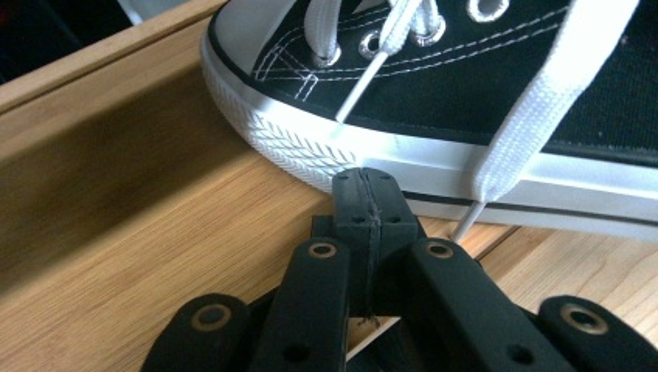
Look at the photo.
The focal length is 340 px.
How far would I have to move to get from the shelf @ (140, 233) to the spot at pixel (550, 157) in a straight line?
That's roughly 14.4 cm.

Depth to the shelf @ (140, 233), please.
Depth: 12.8 cm.

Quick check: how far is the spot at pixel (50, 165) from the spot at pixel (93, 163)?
2.3 cm or so.

